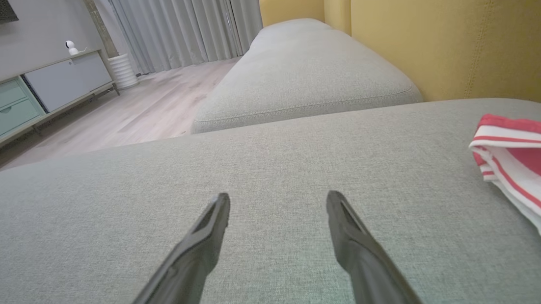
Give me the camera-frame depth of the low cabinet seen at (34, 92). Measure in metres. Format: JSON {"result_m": 1.891}
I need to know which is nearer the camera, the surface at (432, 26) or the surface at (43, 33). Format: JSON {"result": "surface at (432, 26)"}
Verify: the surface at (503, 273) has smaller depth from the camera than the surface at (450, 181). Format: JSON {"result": true}
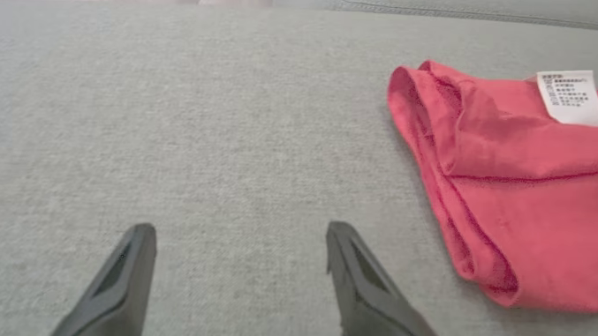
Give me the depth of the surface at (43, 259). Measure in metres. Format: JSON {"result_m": 0.146}
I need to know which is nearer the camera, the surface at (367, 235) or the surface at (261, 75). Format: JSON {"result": "surface at (367, 235)"}
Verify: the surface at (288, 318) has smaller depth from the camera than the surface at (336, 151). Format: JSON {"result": true}
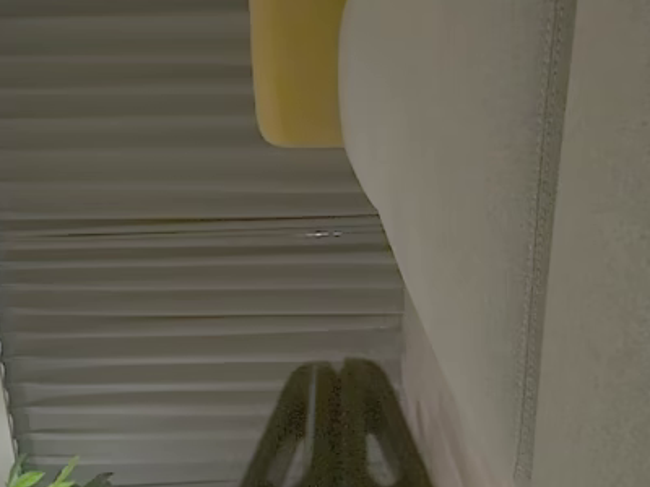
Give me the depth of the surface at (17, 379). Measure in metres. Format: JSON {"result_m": 4.041}
